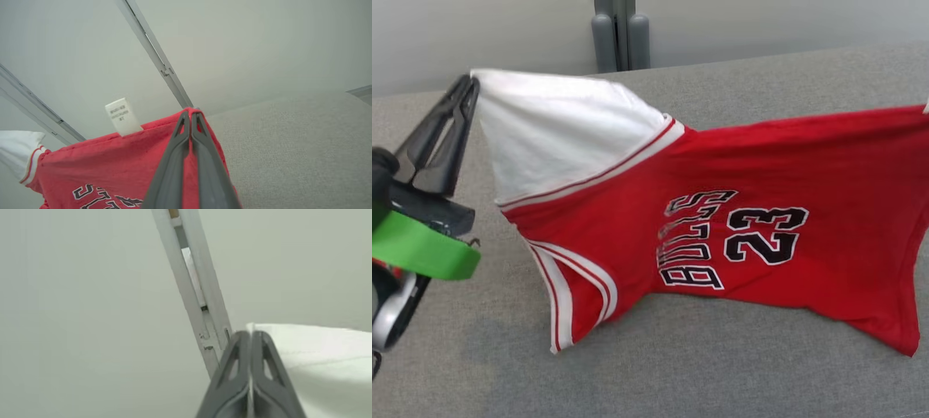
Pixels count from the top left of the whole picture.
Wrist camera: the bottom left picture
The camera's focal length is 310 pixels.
dist the surface at 10,354 to the surface at 345,289?
Answer: 777 millimetres.
From this vantage point, how far off is the surface at 49,322?
Answer: 626 millimetres.
How distant is the surface at 163,214 from the surface at 186,286?
Answer: 154 millimetres.
